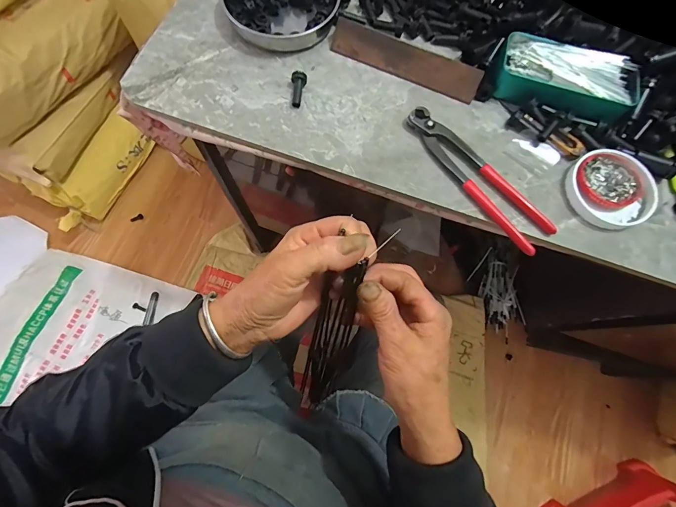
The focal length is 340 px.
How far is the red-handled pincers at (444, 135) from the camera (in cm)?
36.8
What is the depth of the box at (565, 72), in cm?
39.2
